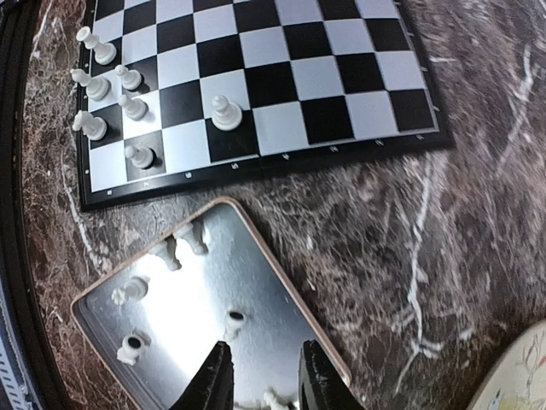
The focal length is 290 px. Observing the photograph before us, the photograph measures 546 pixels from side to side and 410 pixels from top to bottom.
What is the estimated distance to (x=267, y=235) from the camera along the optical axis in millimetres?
201

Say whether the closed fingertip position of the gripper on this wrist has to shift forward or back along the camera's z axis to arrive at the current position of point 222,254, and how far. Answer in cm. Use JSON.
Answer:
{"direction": "forward", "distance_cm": 10.7}

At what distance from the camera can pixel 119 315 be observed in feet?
0.668

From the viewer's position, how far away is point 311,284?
0.198 metres

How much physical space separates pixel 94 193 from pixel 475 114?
310mm

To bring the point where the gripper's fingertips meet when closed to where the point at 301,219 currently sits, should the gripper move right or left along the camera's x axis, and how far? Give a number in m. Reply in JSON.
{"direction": "right", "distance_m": 0.025}

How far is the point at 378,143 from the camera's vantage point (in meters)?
0.182

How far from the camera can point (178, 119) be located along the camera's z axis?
0.624 ft

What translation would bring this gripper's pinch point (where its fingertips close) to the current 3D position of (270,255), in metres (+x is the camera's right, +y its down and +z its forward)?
(0.003, -0.019, 0.095)

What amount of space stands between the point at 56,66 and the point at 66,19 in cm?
6.2

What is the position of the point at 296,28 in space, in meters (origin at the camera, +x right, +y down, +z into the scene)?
(0.023, -0.129, 0.186)

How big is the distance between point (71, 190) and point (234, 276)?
0.157m

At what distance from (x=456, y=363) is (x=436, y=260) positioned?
10.0cm

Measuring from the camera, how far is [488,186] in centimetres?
19.0

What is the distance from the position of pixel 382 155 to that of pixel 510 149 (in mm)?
137

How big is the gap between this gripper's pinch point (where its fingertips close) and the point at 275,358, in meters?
0.119

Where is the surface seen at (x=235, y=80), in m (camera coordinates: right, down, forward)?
(-0.020, -0.086, 0.188)

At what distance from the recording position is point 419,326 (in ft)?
0.627

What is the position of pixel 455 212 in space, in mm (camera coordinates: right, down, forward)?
(146, 5, 192)

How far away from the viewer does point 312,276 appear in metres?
0.198

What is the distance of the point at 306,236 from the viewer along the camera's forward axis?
0.653ft

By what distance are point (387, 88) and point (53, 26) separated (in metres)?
0.343
